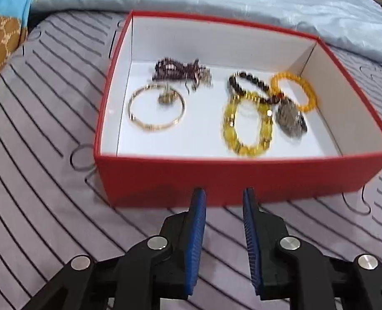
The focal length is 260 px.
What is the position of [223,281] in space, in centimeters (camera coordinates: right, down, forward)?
(2.0, 8.7, 16.0)

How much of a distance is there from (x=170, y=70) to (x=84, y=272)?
8.95 inches

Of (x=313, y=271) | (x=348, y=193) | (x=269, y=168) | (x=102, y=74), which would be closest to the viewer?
(x=313, y=271)

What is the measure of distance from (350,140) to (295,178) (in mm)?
115

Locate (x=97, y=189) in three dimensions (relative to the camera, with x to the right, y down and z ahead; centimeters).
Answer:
(-7.1, 2.7, 18.5)

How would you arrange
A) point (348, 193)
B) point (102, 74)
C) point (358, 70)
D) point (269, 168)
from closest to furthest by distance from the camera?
point (269, 168)
point (348, 193)
point (102, 74)
point (358, 70)

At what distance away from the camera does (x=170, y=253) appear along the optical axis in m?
0.081

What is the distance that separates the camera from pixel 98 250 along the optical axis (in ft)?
0.523

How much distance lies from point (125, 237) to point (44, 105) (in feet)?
0.504

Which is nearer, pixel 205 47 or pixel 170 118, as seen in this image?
pixel 170 118

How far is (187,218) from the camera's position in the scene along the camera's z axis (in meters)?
0.099

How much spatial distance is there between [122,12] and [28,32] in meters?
0.166

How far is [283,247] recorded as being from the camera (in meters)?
0.075

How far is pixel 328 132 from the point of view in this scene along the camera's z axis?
25.6 cm

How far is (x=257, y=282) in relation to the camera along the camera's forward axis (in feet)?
0.230

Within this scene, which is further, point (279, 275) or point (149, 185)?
point (149, 185)

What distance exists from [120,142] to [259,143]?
0.124 m

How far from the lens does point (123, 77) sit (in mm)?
227

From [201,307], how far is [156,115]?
16.7cm

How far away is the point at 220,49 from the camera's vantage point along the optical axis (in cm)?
27.5

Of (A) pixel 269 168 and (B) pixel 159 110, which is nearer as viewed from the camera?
(A) pixel 269 168

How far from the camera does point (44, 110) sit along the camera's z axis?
21.8 centimetres

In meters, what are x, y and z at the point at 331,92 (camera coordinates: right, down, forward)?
(0.159, -0.070, 0.253)
